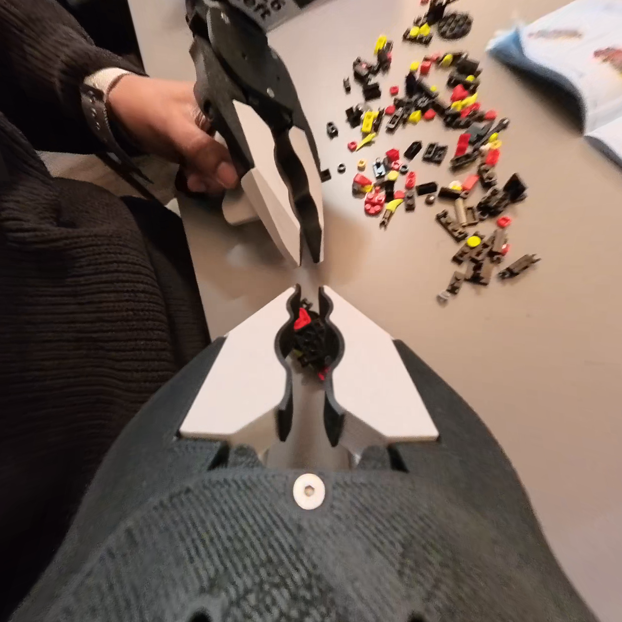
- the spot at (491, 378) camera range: 18 cm
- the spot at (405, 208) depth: 22 cm
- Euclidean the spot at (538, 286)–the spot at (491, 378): 8 cm
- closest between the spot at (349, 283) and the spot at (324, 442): the spot at (324, 442)
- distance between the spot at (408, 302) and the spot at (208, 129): 19 cm
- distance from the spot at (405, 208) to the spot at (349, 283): 8 cm
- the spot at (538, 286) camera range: 19 cm
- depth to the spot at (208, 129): 18 cm
